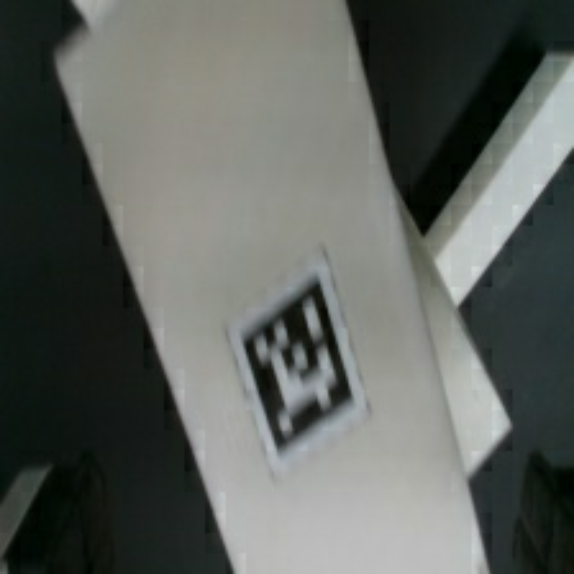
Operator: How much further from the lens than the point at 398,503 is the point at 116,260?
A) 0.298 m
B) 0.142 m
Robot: B
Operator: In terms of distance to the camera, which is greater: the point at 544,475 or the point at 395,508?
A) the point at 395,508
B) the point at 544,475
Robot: A
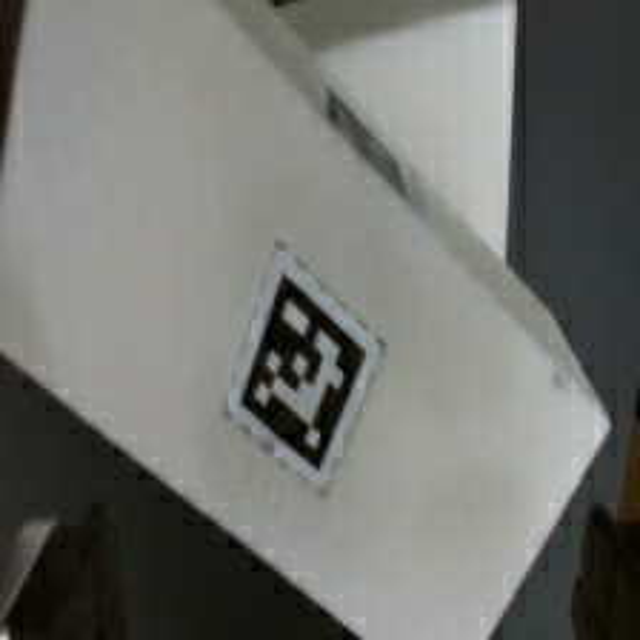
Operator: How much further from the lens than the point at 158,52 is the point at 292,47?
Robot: 0.021 m
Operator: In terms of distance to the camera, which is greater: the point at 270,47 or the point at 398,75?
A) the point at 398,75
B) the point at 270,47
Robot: A
